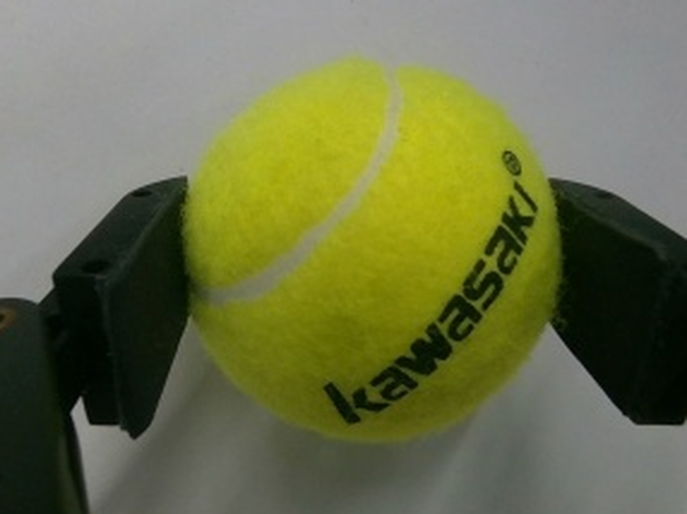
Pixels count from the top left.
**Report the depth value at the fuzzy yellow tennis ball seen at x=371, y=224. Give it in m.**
~0.064 metres

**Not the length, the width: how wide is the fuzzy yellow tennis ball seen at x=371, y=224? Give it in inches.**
~2.3 inches

